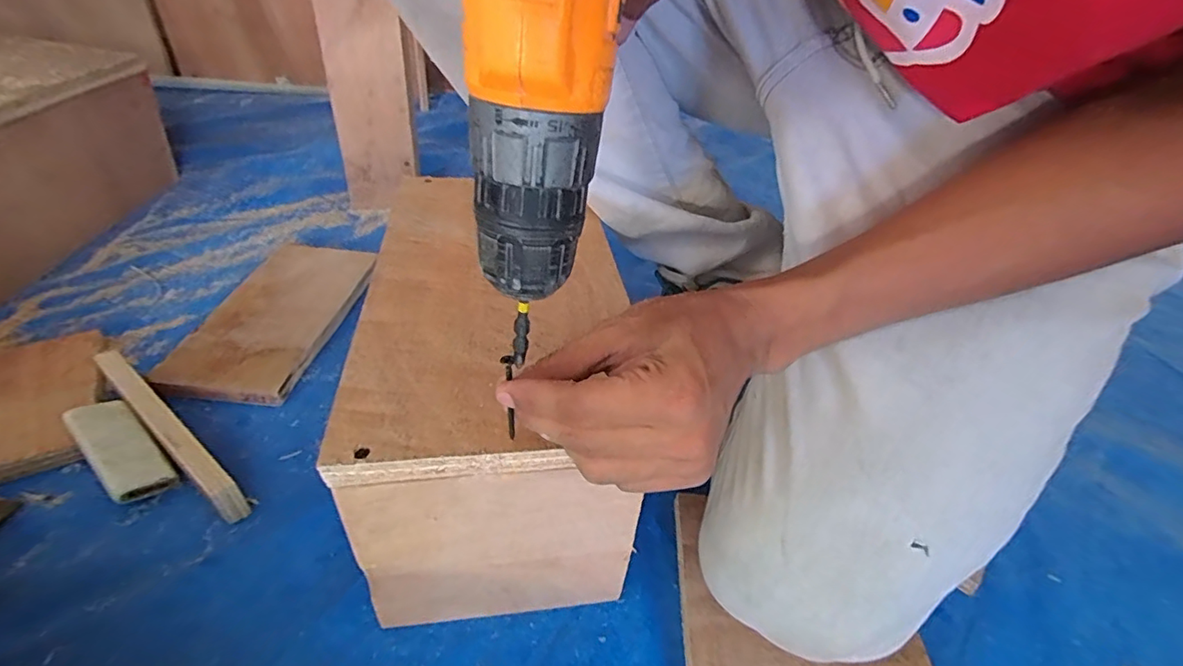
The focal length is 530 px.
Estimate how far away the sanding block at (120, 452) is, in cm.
43.1
